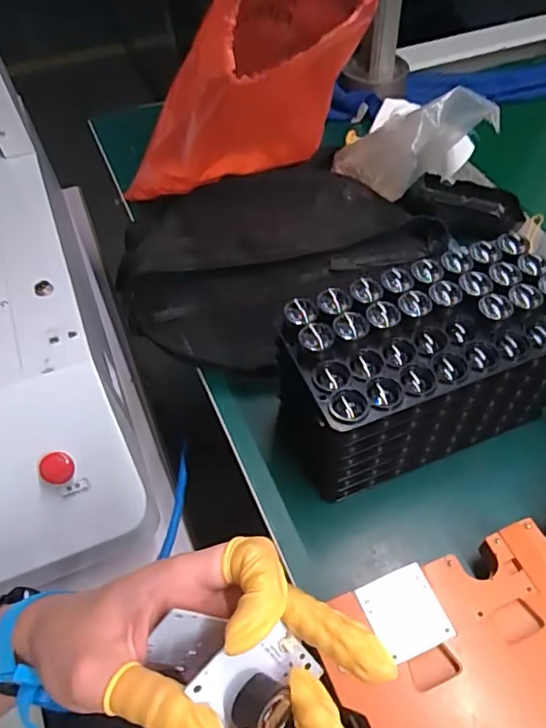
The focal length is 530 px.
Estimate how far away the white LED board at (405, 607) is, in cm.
32.4
